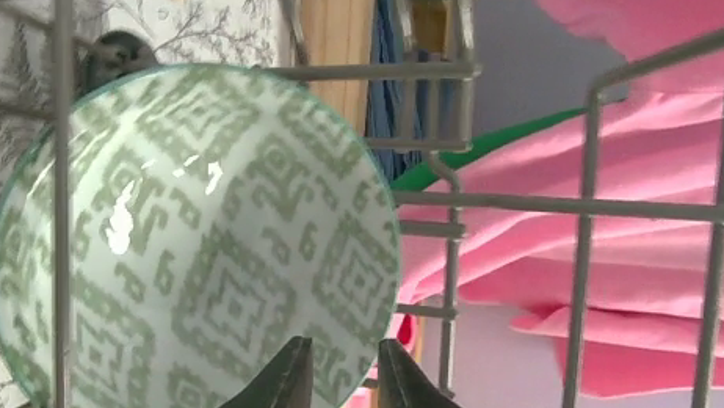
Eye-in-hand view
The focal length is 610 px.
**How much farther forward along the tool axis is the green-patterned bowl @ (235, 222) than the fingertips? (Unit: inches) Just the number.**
2.7

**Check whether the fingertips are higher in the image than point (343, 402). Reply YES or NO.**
YES.

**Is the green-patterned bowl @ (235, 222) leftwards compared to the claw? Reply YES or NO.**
YES.

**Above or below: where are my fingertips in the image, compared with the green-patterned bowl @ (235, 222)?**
Below.

